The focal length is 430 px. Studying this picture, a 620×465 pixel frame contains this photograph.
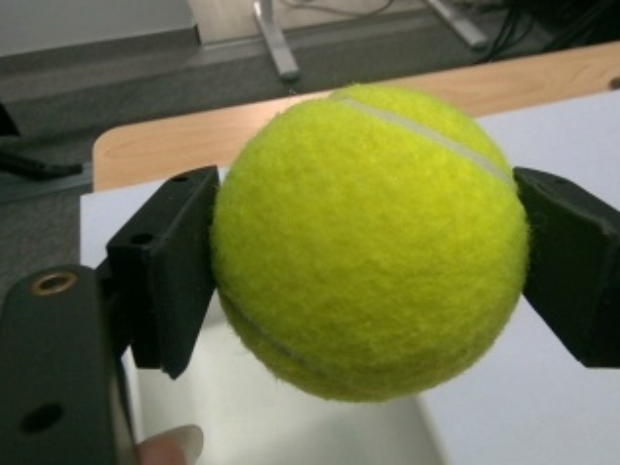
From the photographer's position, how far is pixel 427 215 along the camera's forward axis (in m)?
0.074

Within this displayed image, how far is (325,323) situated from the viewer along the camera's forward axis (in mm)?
78

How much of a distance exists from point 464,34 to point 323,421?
1943 millimetres

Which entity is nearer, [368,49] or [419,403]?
[419,403]

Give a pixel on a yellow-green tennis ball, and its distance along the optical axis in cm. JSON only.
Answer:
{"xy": [366, 241], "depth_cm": 7.4}

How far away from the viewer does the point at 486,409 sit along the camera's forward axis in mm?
230

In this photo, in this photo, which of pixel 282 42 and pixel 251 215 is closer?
pixel 251 215

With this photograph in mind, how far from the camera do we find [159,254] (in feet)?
0.250

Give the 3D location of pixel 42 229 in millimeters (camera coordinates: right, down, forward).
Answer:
(-722, -8, 1189)

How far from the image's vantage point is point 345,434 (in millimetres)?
222

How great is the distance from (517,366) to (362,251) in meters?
0.219

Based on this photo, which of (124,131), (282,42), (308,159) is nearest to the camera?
(308,159)

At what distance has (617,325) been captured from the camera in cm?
7.6

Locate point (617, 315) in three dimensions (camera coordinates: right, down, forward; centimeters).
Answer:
(5.7, 1.6, 7.5)

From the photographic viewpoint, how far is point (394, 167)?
0.075 metres

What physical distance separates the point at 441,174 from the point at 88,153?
4.881 feet

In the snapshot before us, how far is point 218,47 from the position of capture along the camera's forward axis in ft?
5.684

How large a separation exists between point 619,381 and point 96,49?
1888mm
